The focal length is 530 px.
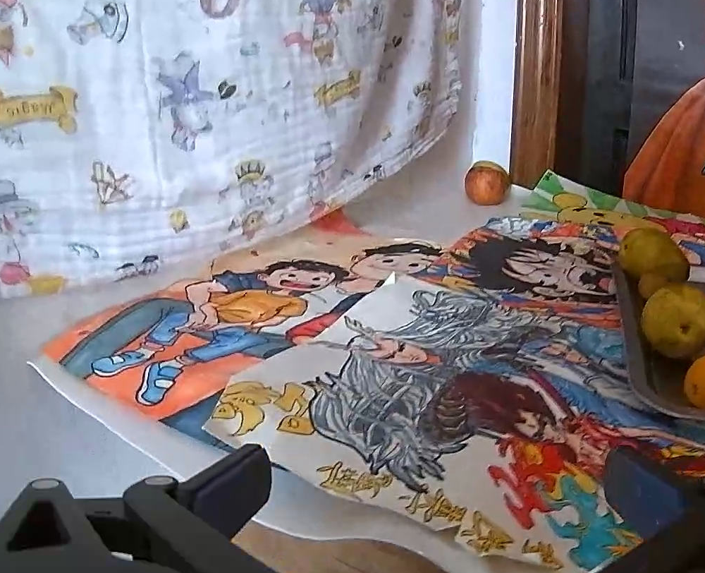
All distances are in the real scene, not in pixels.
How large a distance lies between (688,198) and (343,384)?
0.91 meters

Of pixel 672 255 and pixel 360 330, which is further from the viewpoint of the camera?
pixel 672 255

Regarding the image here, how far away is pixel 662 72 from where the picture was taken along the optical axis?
0.82 metres

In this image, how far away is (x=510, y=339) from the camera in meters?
0.34

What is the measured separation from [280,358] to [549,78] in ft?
2.26

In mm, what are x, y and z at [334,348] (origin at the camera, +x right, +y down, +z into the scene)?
(-12, 40, 333)

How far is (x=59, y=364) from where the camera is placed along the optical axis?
30.8 cm

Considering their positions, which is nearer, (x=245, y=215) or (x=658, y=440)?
(x=658, y=440)

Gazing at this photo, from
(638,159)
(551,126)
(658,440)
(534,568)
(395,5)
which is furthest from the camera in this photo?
(638,159)

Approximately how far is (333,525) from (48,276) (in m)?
0.26

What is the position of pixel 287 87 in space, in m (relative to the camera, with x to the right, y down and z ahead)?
(-0.062, -0.177, 0.441)

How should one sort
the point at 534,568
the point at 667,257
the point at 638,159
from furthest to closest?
the point at 638,159 > the point at 667,257 > the point at 534,568

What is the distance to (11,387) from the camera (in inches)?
12.03

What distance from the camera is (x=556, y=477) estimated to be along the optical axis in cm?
20.3

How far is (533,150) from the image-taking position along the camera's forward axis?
2.672ft

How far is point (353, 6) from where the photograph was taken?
0.48 metres

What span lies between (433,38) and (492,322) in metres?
0.44

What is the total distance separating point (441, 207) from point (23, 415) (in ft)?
1.92

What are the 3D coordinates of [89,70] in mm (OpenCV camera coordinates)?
(-181, -144, 298)

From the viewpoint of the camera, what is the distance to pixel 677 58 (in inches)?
31.29

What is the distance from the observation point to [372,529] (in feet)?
0.57

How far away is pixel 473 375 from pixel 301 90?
0.31 metres
